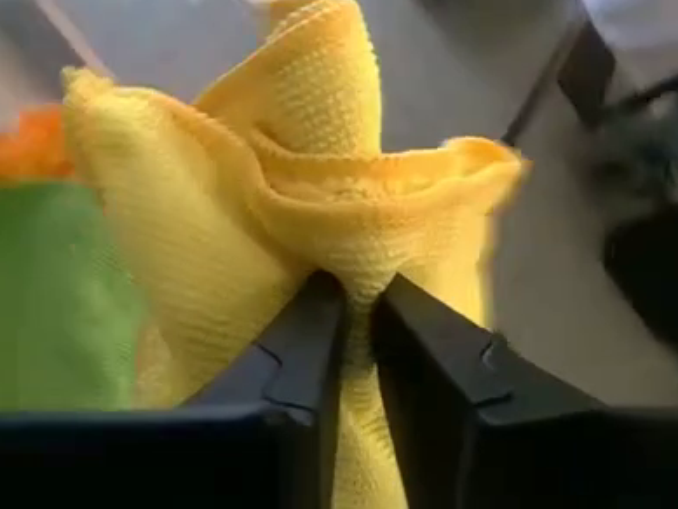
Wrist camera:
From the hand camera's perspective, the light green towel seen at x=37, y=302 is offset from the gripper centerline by 6.2 centimetres down.
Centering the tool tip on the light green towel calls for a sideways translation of 11.8 centimetres to the left.
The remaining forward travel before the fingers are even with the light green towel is 10.3 centimetres.
